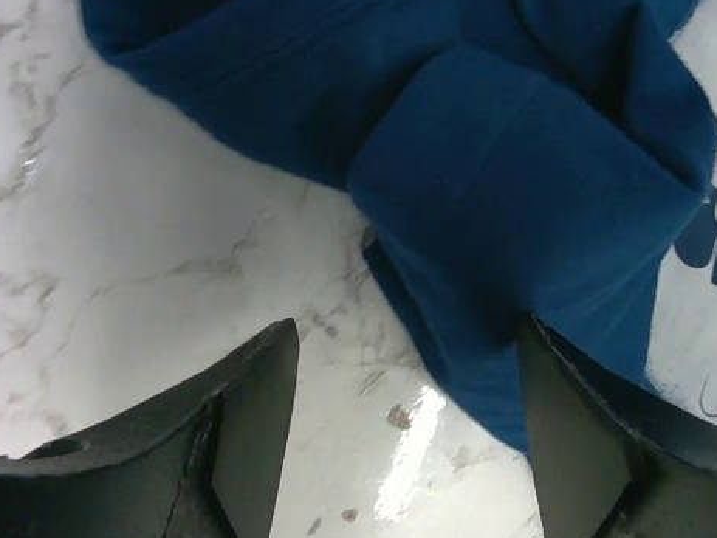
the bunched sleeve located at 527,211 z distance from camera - 13.7 centimetres
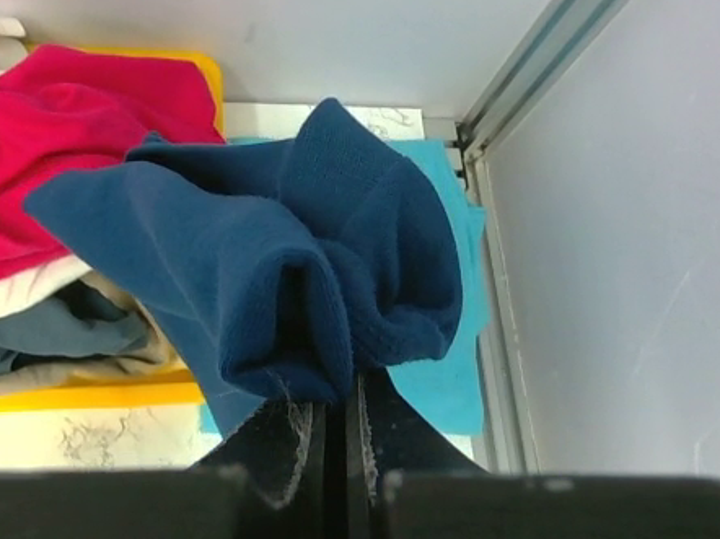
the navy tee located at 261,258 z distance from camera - 10.9 centimetres
